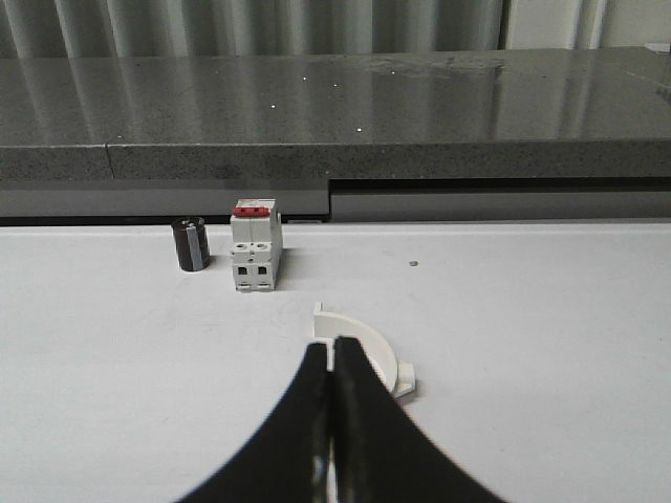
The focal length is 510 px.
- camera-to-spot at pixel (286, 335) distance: 41.1 cm
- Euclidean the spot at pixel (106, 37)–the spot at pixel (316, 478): 122.6 cm
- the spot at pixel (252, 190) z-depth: 56.7 cm
